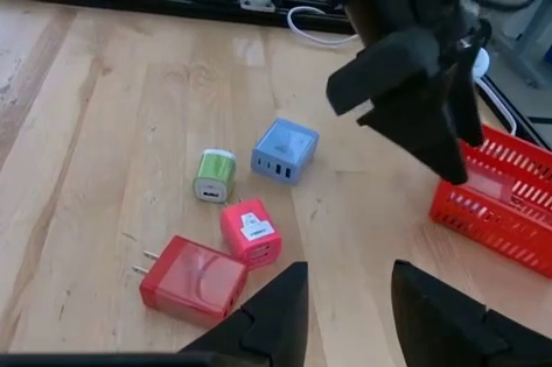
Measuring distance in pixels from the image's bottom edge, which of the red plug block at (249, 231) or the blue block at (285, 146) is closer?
the red plug block

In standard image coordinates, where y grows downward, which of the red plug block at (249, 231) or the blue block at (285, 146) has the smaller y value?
the blue block

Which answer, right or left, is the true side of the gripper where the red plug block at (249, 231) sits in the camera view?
left

